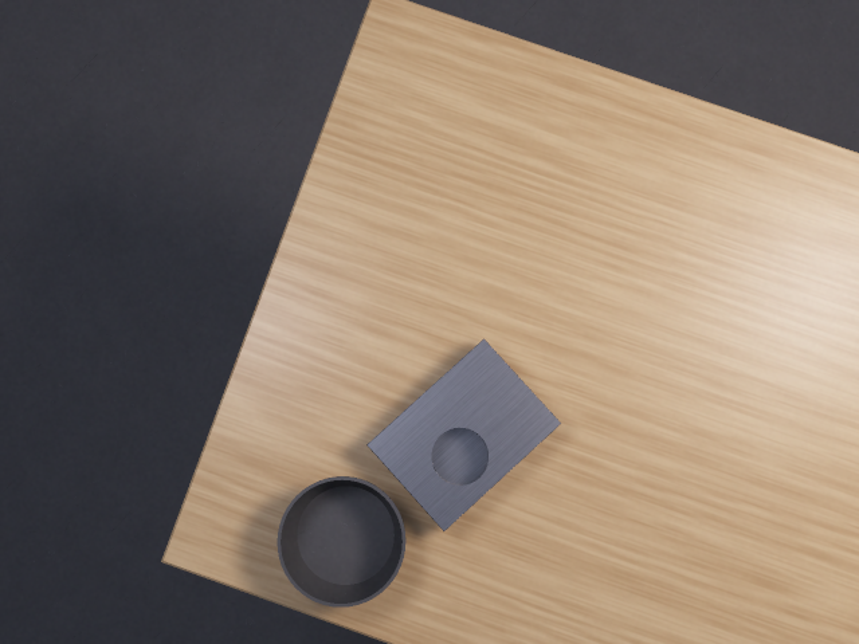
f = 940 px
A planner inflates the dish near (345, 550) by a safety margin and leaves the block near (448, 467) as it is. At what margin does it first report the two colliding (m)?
0.013 m
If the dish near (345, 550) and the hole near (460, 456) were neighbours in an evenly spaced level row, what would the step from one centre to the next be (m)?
0.110 m
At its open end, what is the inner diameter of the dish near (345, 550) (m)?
0.092 m
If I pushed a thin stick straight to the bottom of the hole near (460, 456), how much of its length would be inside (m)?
0.020 m
